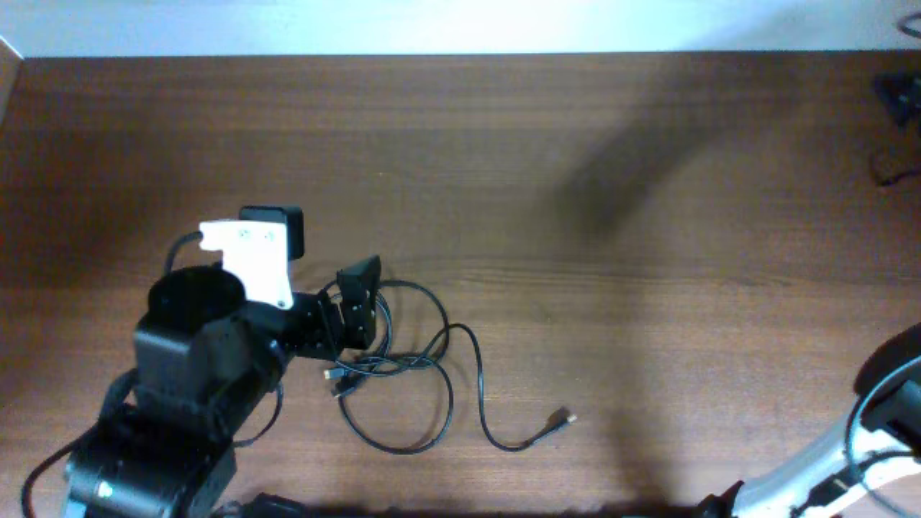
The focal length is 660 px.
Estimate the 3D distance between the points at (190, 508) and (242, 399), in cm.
8.4
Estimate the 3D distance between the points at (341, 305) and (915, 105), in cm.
62.4
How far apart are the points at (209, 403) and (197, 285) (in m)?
0.074
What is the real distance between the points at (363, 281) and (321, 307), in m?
0.043
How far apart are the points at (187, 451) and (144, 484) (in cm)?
2.9
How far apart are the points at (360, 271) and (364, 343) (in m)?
0.060
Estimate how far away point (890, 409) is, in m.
0.523
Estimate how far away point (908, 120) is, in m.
0.701
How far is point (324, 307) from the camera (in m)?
0.506
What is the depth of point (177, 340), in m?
0.379
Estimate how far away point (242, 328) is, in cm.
42.0
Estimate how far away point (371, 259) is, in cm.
57.4
